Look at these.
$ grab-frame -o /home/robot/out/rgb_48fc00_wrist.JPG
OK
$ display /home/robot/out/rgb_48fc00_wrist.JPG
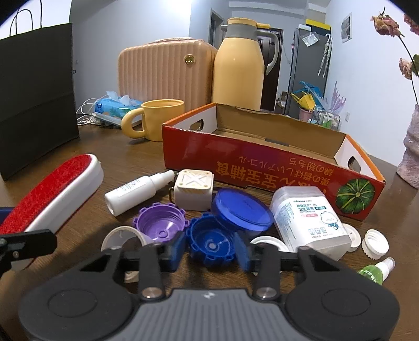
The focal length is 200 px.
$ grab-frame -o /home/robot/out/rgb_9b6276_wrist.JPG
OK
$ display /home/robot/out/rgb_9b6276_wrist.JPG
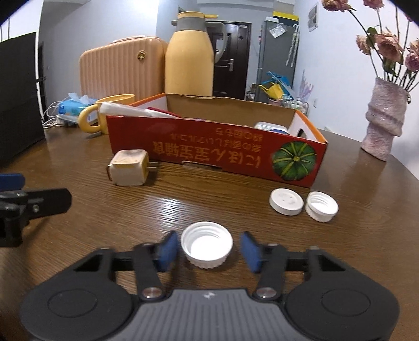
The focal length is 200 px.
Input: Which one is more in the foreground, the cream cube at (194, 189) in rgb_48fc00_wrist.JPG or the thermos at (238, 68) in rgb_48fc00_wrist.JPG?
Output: the cream cube
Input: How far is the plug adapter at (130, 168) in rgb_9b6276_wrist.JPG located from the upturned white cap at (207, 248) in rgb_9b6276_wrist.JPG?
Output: 14.1 centimeters
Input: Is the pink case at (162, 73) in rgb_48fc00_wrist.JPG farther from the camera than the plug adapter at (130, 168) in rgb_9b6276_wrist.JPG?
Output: yes
